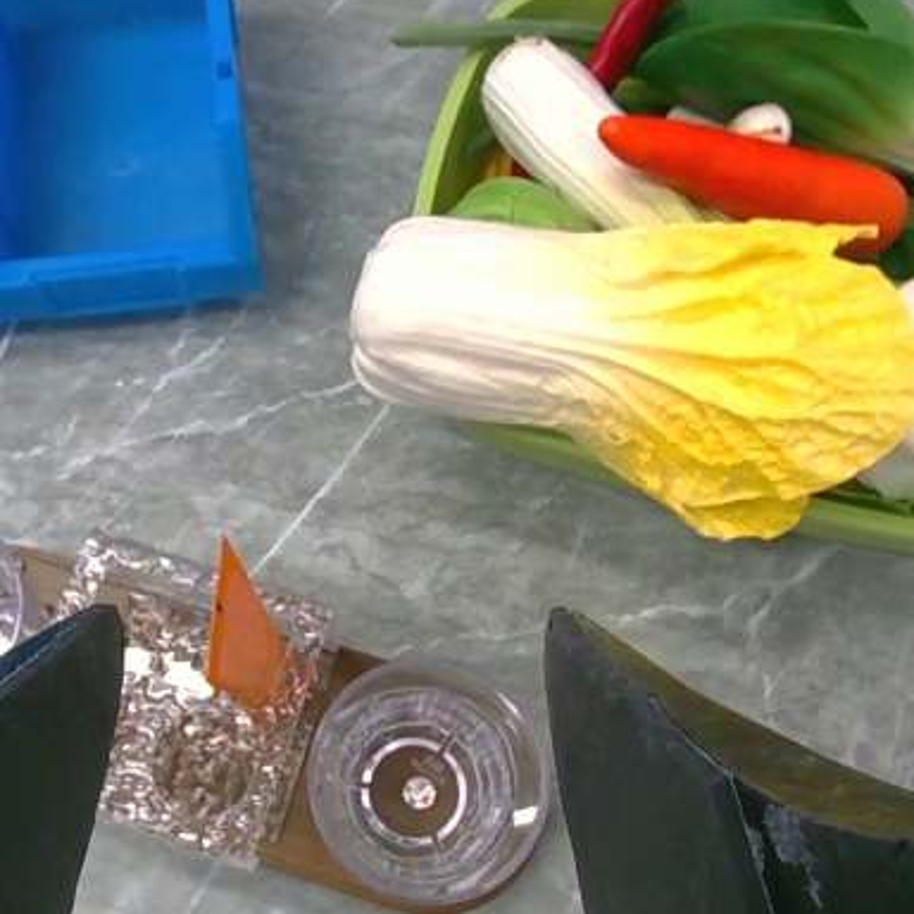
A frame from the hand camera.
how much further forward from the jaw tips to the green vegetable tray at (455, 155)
Counting only the direction the gripper points, the green vegetable tray at (455, 155) is ahead of the jaw tips by 36.6 centimeters.

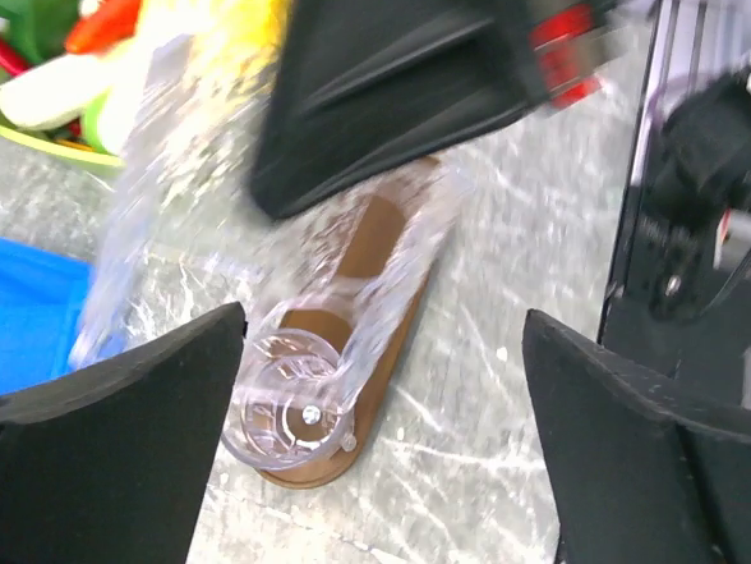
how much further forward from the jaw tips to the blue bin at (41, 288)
Counting only the direction the gripper points, the blue bin at (41, 288) is ahead of the jaw tips by 16.3 centimeters.

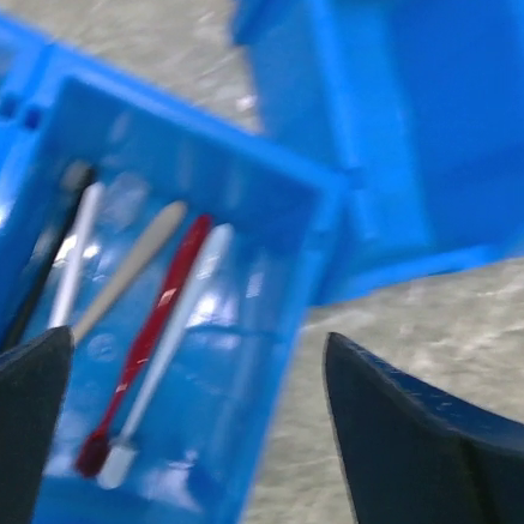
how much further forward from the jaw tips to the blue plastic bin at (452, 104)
Counting only the direction the gripper points, the blue plastic bin at (452, 104) is ahead of the jaw tips by 23.3 centimeters.

